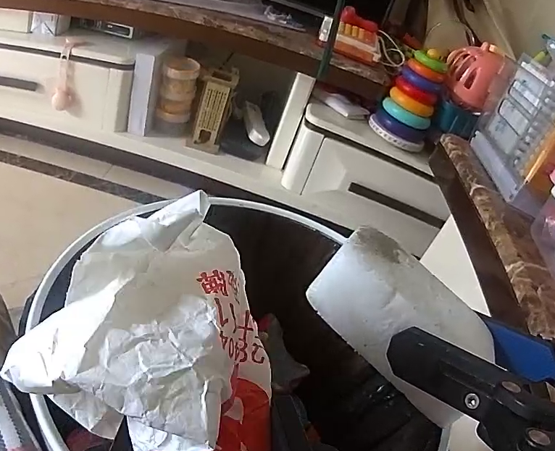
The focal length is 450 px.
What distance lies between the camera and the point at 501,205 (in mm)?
595

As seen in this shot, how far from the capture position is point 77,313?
8.4cm

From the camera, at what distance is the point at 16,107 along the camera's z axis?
3.300ft

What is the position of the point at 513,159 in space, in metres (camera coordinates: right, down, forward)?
(0.361, -0.111, 0.612)

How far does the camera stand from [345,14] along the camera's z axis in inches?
37.74

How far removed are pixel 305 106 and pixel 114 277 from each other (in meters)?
0.995

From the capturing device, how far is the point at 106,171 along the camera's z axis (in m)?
1.091

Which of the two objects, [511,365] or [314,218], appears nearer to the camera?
[511,365]

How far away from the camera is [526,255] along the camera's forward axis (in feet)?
1.650

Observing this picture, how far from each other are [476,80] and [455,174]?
373mm

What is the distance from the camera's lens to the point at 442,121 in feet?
3.199

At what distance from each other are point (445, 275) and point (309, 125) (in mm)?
459

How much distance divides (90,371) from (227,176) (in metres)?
1.022

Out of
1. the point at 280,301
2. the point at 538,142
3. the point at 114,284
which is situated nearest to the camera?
the point at 114,284

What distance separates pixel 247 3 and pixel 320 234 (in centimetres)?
97.1

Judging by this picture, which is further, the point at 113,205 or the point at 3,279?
the point at 113,205

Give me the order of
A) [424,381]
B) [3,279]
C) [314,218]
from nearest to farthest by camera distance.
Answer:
[424,381]
[3,279]
[314,218]

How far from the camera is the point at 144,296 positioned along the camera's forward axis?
87 mm

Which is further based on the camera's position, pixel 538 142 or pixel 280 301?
pixel 538 142

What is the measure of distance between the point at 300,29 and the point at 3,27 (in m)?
0.756

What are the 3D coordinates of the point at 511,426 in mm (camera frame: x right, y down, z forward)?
(68, 52, 103)

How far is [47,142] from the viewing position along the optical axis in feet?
3.565

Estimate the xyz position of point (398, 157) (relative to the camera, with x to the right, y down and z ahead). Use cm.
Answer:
(27.9, -16.0, 99.7)
